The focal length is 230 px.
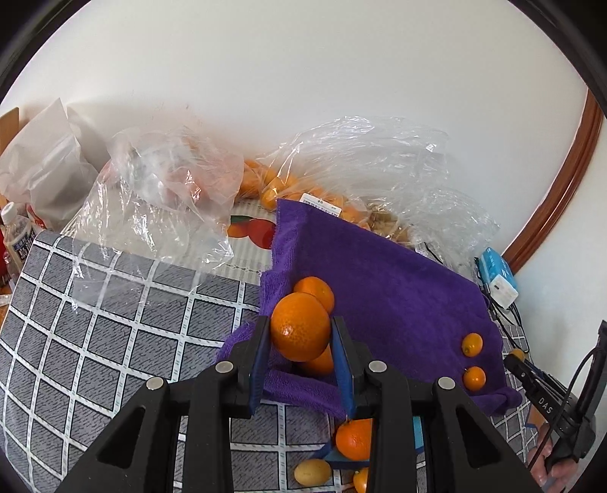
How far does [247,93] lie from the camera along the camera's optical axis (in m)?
0.279

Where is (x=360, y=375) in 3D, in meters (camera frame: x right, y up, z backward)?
(0.020, -0.036, -0.068)

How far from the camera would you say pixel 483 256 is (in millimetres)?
483

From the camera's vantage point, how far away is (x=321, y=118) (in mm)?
312

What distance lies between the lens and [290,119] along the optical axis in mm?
314

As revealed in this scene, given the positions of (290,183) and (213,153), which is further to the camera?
(290,183)

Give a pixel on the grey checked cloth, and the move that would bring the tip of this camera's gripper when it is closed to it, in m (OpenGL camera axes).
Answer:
[113, 322], offset (-0.154, -0.014, -0.013)

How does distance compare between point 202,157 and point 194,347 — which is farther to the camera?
point 202,157

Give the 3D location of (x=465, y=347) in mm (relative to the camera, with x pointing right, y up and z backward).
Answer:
(224, -113, -242)

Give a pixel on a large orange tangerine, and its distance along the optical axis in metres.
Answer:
[299,326], 0.104 metres

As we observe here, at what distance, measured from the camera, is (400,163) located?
1.063 ft

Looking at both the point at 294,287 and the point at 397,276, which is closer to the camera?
the point at 294,287

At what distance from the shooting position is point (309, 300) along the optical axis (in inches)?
4.46

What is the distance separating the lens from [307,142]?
11.68 inches

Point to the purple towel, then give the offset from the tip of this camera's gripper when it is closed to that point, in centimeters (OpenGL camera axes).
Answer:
[380, 273], offset (10.7, 2.1, -16.7)

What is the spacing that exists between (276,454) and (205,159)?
0.299m

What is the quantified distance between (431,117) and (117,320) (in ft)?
1.649

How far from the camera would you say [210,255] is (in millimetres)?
190

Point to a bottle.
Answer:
(16,231)

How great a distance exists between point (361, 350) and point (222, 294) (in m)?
0.147

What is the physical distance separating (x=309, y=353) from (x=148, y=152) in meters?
0.257
